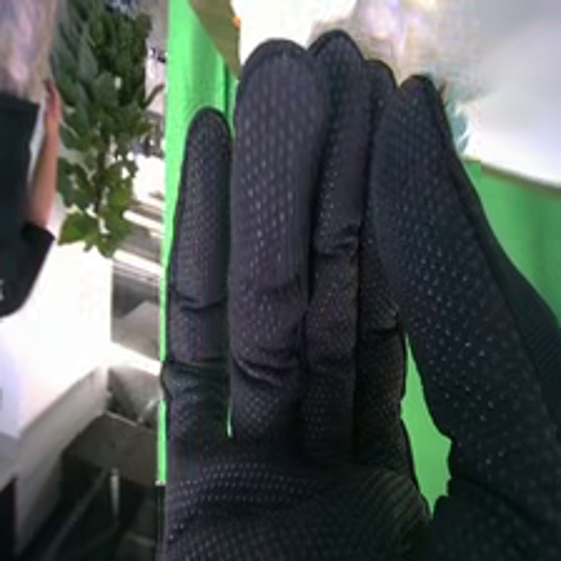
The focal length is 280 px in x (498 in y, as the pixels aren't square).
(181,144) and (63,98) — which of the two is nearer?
(181,144)

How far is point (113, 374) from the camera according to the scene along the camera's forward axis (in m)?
3.407

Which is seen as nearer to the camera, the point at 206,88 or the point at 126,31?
the point at 206,88

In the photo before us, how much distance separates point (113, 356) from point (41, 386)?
35.05 inches

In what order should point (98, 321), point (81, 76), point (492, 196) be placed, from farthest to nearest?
point (98, 321)
point (81, 76)
point (492, 196)

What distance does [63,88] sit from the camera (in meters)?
2.218

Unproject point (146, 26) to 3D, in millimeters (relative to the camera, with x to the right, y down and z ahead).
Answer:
(-1207, -1256, 2481)

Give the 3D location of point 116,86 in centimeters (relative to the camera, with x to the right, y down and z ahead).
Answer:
(-140.6, -91.3, 236.8)

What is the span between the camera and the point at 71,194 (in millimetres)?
2415

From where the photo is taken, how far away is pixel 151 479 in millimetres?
2642

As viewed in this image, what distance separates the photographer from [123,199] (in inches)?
102.27

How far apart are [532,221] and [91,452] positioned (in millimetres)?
3561

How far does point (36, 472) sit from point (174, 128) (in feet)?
8.785

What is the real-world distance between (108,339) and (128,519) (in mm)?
1529

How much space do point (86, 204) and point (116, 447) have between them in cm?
140.9

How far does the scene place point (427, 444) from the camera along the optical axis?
47.01 inches

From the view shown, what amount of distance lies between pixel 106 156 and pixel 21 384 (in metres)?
1.295

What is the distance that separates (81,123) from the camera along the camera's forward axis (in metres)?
2.274

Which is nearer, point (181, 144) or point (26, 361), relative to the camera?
point (181, 144)

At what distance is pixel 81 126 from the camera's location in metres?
2.277

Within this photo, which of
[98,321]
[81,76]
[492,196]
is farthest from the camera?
[98,321]

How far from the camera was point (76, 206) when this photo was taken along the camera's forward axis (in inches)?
97.18

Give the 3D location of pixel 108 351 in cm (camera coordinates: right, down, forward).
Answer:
(-213.0, 50.5, 343.8)
